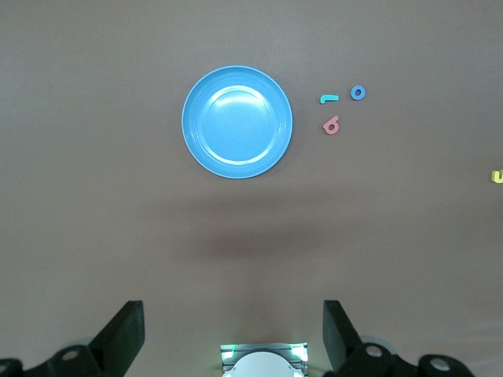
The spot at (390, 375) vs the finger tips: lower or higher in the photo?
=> lower
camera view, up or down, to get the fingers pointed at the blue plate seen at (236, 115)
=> up
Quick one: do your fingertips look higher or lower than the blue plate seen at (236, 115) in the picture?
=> lower
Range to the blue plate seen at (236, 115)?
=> around 557 mm
